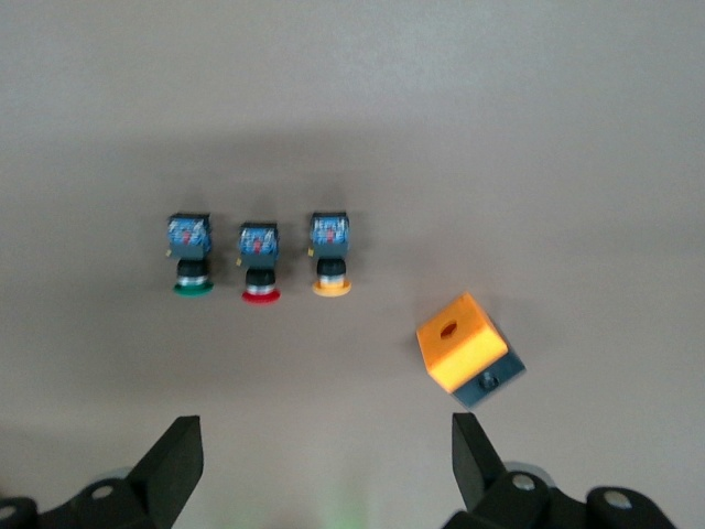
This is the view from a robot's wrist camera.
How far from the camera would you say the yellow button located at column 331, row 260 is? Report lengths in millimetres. 418 mm
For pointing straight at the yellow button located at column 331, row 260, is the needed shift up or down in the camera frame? up
